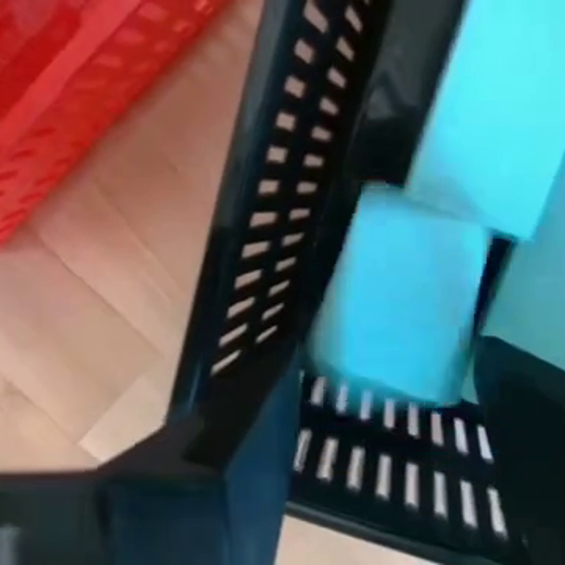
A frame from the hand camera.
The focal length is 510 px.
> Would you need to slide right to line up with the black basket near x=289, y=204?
No
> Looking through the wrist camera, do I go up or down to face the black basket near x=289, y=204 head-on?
Up
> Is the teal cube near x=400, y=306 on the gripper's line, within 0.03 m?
Yes
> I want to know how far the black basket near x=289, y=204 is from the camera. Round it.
0.12 m
